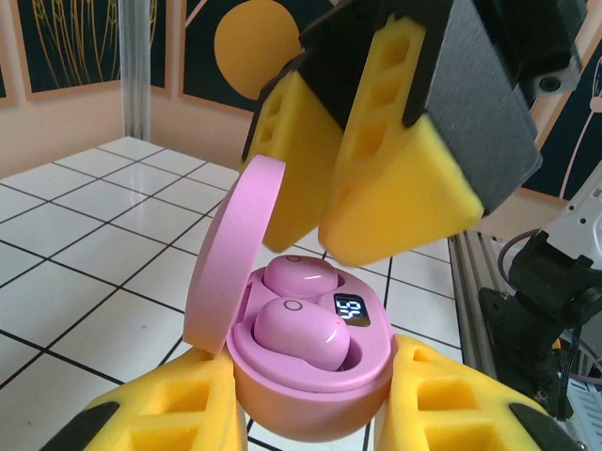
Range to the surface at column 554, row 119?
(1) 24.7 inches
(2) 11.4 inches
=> 1
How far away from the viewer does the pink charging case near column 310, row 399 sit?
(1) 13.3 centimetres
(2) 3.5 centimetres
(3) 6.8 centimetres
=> 3
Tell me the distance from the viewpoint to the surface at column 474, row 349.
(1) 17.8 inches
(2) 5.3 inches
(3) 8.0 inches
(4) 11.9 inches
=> 1
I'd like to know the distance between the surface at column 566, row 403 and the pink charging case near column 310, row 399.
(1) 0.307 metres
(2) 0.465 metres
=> 2
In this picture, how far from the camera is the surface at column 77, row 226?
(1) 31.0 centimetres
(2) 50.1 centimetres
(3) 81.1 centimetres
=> 2
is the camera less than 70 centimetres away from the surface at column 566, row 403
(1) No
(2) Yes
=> 2
